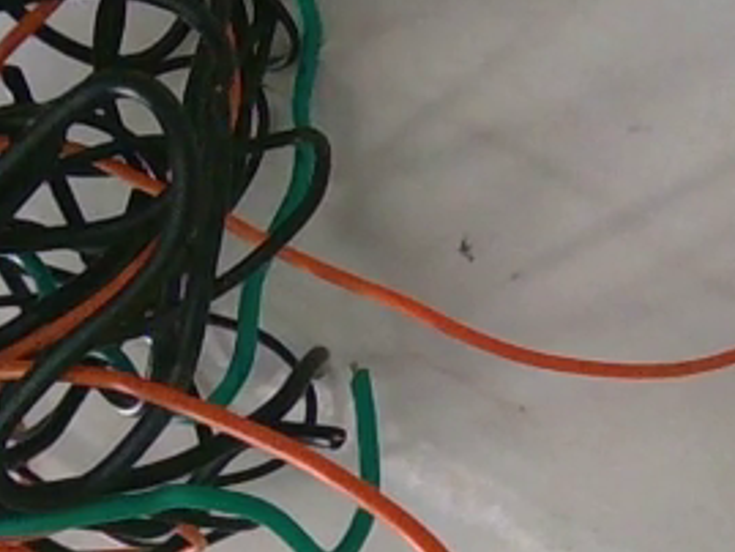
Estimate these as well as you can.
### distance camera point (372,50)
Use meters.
0.163

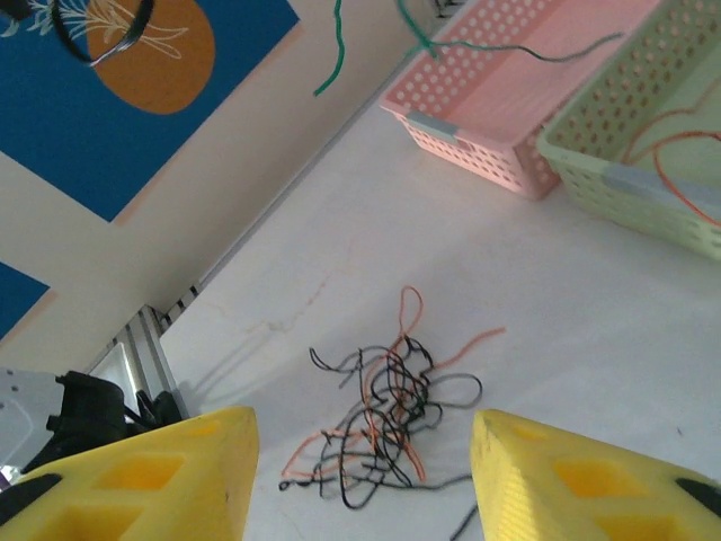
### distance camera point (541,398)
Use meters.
0.313

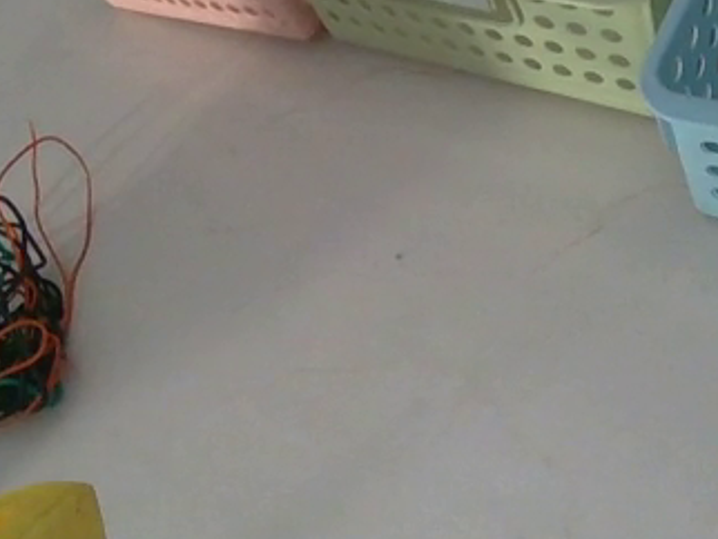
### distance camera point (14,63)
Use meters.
0.602

